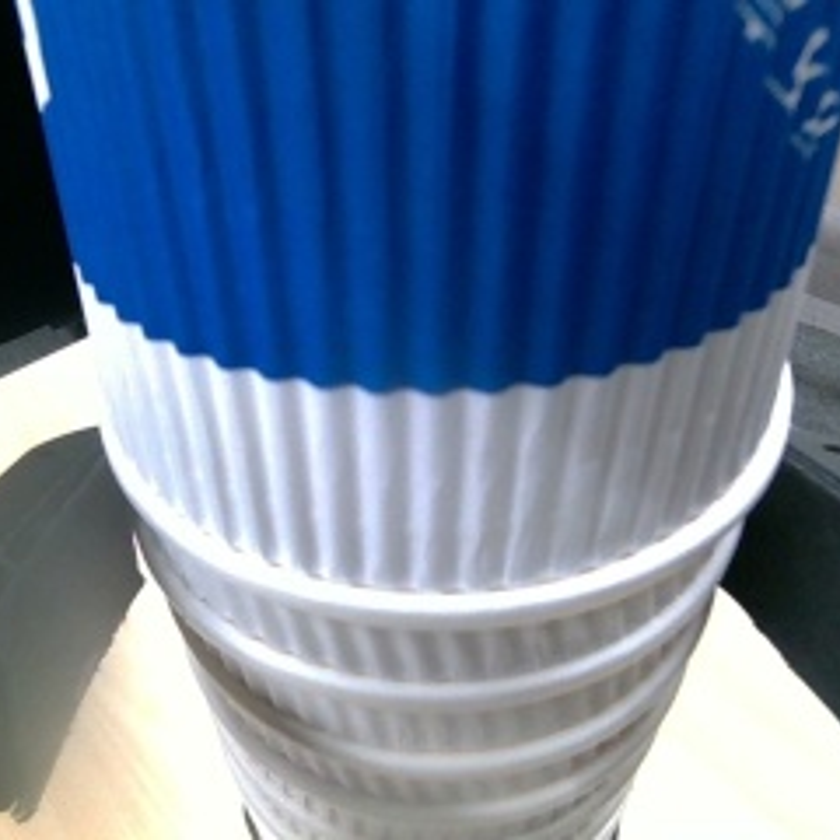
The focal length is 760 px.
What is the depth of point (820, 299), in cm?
159.9
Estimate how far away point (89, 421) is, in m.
0.486
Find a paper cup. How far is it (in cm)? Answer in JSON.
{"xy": [439, 215], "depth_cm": 4.3}
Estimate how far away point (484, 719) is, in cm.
6.7
